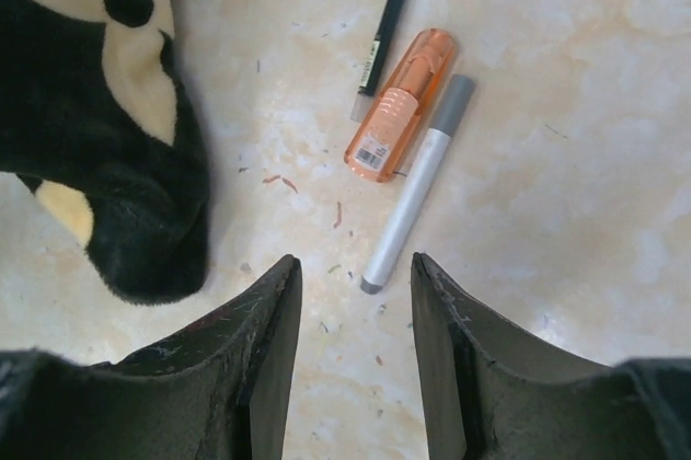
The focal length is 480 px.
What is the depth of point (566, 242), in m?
0.23
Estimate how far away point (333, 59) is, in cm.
26.7
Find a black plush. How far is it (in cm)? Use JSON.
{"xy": [12, 106], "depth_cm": 20.0}
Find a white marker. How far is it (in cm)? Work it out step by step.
Location: (460, 88)
Edges: (369, 292), (465, 76)
Apparent span = √((465 - 369)² + (292 - 76)²) = 236 px
Real span ≈ 12.2 cm
Distance = focal length × real span / apparent span = 480 × 12.2 / 236 = 24.8 cm
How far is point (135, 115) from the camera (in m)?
0.25
